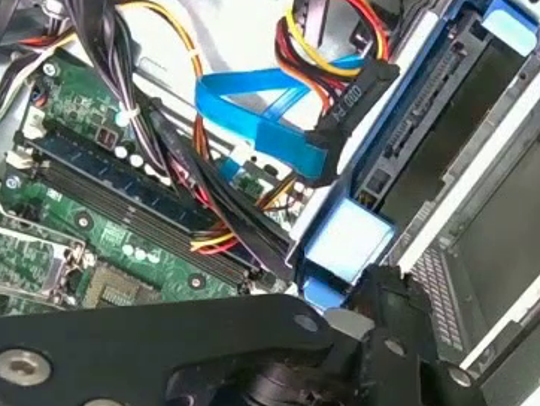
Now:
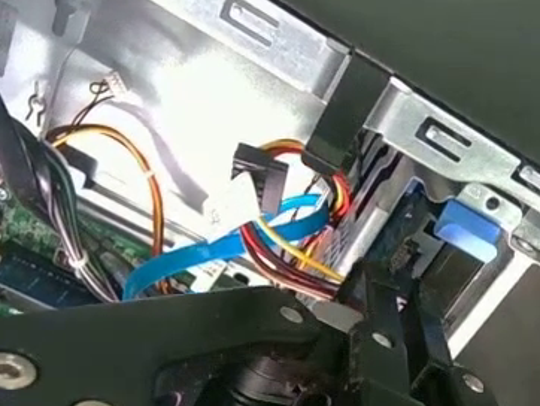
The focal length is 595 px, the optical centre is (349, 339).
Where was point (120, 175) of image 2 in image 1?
[162, 61]
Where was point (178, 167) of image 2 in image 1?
[217, 56]
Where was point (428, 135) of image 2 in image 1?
out of view
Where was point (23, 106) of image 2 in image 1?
out of view
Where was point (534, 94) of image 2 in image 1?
out of view
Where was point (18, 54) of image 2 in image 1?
out of view
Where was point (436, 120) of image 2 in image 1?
out of view
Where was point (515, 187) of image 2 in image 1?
out of view
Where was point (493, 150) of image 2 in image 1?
out of view
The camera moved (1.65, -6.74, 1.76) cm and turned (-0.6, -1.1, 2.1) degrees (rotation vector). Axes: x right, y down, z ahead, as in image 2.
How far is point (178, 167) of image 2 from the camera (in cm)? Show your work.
Match in image 1: (217, 56)
Lens distortion: small
With the camera's turn undone = (217, 56) rotated by (0.6, 1.1, -2.1) degrees = (218, 54)
Parallax in y = 54 - 167 = -113 px
Pixels from centre = 54 - 339 = -285 px
Depth = (focal length · move down - pixels from centre · move ahead) / parallax = (595 · (-6.74) - (-285) · 1.76) / (-113) = (-4010.3 - (-501.6)) / (-113) = -3508.7 / (-113) = 31.1 cm
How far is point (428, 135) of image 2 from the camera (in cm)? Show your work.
Match in image 1: out of view, so can't triangulate
Depth by eye ≈ 12.9 cm
